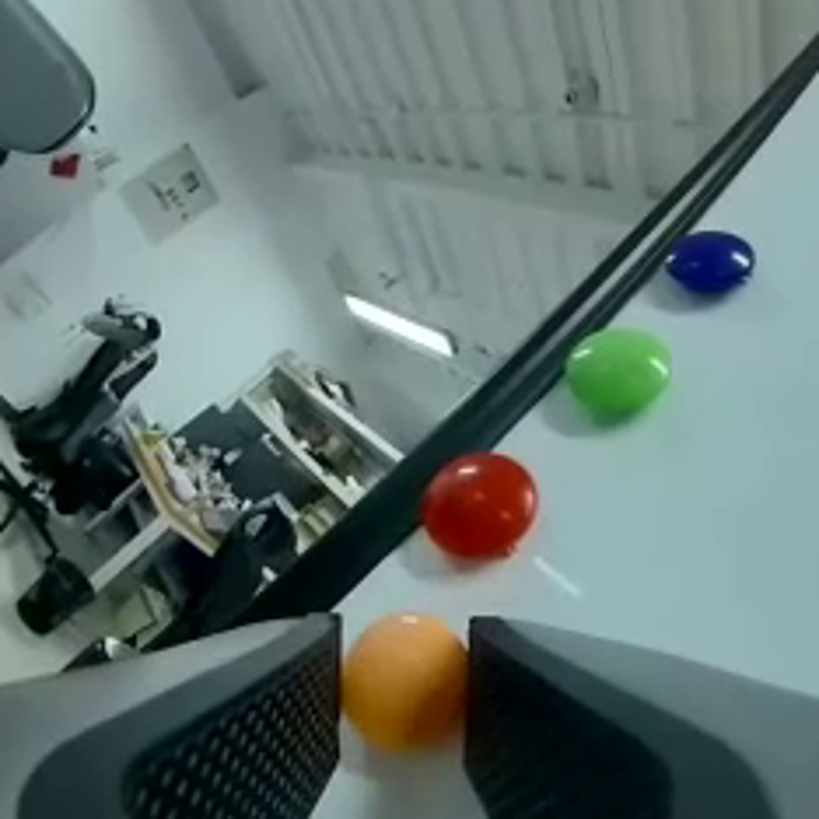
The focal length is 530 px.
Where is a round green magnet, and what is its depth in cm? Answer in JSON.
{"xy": [617, 372], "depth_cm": 14.1}
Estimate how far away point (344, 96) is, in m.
2.932
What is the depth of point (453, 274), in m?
3.340
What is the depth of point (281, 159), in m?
3.444
